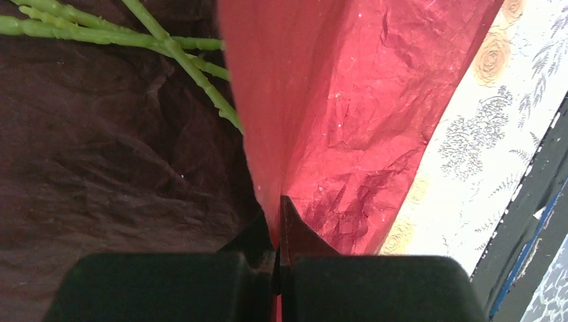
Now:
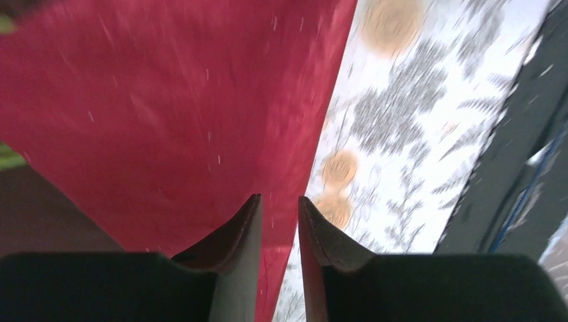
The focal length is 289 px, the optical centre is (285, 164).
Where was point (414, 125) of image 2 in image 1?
[479, 159]
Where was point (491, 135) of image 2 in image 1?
[519, 186]
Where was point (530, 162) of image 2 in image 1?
[535, 215]
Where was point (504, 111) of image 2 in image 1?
[530, 167]
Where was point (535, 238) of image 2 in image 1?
[525, 293]
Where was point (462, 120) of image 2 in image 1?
[507, 165]
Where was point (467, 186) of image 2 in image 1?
[496, 231]
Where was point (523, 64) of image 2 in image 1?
[548, 129]
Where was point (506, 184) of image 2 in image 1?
[518, 234]
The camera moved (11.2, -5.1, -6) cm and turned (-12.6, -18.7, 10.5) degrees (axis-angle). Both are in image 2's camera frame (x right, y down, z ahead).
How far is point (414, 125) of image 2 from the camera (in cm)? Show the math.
Match in image 1: (479, 159)
Lens distortion: small
With the camera's turn undone = (479, 159) rotated by (12.6, 18.7, -10.5) degrees = (667, 17)
Parallax in x = 667 - 414 = 253 px
Pixels from centre = 667 - 285 = 382 px
Depth = (focal length * move right - pixels from centre * move ahead) / parallax = (289 * 11.2 - 382 * (-6)) / 253 = (3236.8 - (-2292)) / 253 = 5528.8 / 253 = 21.9 cm
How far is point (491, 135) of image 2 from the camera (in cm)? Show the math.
Match in image 1: (519, 186)
Lens distortion: small
With the camera's turn undone = (519, 186) rotated by (12.6, 18.7, -10.5) degrees = (748, 40)
Parallax in x = 748 - 491 = 257 px
Pixels from centre = 748 - 285 = 463 px
Depth = (focal length * move right - pixels from centre * move ahead) / parallax = (289 * 11.2 - 463 * (-6)) / 257 = (3236.8 - (-2778)) / 257 = 6014.8 / 257 = 23.4 cm
